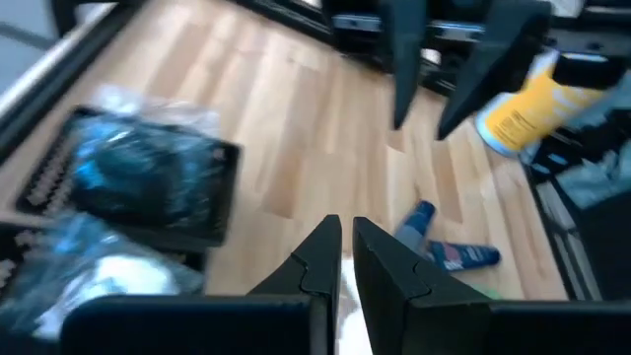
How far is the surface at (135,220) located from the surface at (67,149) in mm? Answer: 91
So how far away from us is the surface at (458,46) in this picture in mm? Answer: 211
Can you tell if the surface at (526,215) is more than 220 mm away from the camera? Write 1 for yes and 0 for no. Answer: 1
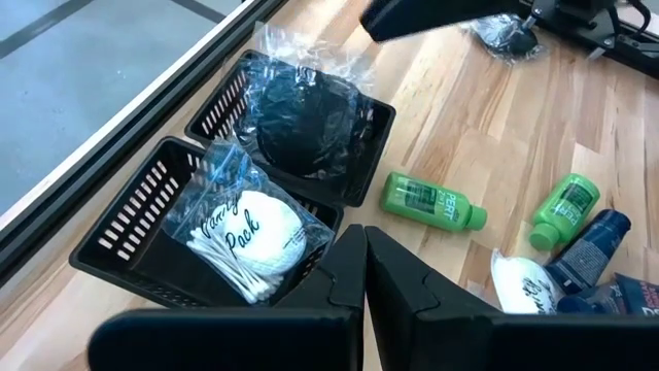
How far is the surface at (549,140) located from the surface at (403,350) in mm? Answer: 431
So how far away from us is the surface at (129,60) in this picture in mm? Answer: 1465
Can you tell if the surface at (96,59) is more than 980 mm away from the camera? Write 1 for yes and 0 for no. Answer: 1
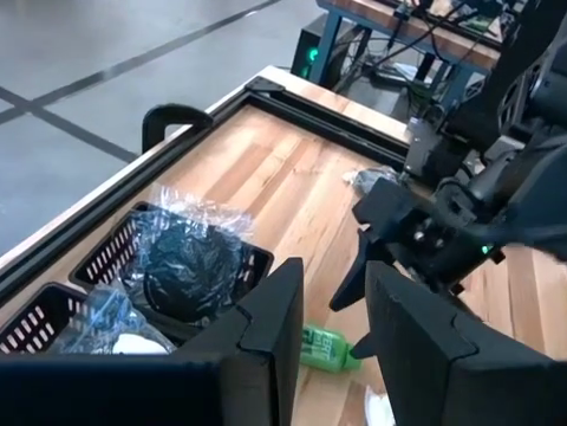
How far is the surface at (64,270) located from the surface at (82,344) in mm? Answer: 110
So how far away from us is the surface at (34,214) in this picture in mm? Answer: 1508
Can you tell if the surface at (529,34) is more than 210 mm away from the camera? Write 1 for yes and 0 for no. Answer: 1
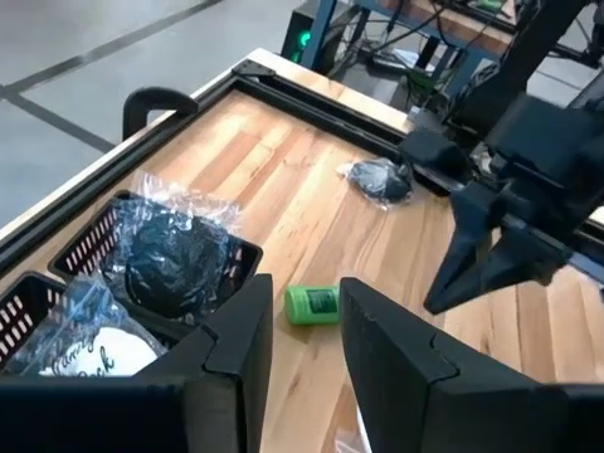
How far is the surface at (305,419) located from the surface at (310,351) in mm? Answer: 65
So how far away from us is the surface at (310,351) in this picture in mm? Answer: 396
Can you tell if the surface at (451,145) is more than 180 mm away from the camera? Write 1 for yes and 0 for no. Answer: 1
